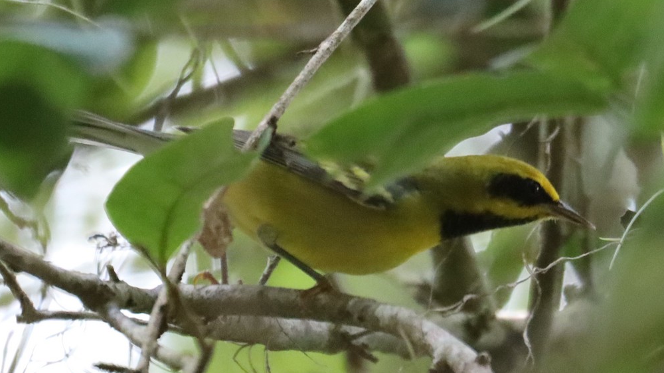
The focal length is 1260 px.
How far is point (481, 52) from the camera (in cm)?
32.0
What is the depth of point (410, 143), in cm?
14.9
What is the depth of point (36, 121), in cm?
22.8
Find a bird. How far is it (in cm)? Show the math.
Position in the image: (356, 213)
Edge pixels: (78, 137), (591, 225)
Size in the image = √((591 − 78)² + (225 − 137)²) = 520 px
Real size ≈ 11.8 cm
Depth = focal length × real size / size in the image = 1260 × 11.8 / 520 = 28.6 cm
